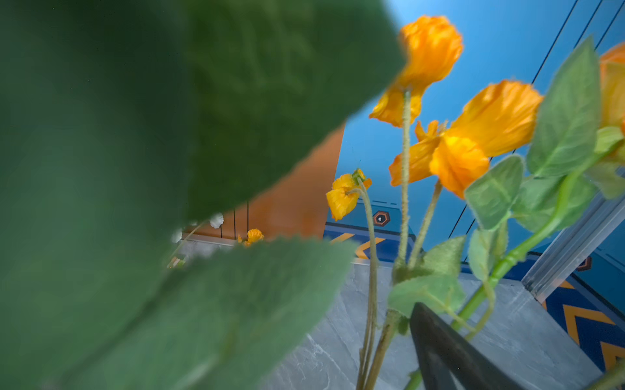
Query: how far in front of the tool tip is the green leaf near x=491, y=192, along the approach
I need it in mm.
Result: 28
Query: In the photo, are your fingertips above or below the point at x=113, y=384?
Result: above
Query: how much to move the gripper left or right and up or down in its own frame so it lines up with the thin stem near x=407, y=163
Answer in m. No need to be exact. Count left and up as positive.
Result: -0.06, 0.04
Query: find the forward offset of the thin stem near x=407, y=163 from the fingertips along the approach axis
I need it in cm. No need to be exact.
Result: 6
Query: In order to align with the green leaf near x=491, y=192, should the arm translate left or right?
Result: right
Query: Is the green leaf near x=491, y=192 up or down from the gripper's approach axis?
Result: up
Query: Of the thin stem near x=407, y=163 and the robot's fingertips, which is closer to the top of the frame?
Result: the thin stem near x=407, y=163
